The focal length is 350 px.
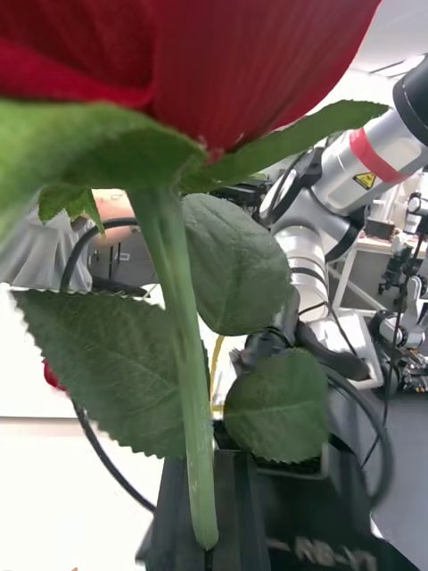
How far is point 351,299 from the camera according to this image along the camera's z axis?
321.4 cm

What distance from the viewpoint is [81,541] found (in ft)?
1.308

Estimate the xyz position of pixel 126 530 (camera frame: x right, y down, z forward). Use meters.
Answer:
(-0.103, 0.295, 0.416)

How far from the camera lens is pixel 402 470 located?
1574mm

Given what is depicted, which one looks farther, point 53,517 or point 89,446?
point 89,446

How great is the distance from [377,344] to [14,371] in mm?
2202

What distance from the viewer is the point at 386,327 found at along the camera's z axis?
2.295 meters

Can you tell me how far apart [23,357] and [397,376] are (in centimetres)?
199.2

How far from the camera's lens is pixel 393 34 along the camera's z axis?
373.5cm

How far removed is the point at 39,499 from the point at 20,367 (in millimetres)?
284

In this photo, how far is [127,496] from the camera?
457 millimetres

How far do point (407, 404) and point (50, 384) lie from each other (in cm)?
207.3

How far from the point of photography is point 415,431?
1.830 m

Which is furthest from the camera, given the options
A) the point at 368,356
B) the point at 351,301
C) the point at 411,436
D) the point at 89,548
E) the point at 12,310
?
the point at 351,301

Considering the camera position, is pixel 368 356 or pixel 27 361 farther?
pixel 27 361

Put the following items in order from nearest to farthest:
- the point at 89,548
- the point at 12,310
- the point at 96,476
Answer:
the point at 89,548 → the point at 96,476 → the point at 12,310

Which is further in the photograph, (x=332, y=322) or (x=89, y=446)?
(x=89, y=446)

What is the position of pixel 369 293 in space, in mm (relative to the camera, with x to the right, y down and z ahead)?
(1601, 83, 3542)

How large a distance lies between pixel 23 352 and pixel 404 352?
221.4 centimetres

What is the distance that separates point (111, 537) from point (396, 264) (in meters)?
2.028

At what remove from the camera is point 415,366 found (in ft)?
6.900

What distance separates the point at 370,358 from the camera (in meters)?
0.265

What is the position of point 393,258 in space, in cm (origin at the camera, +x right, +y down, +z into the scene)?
(105.1, -16.0, 201.2)
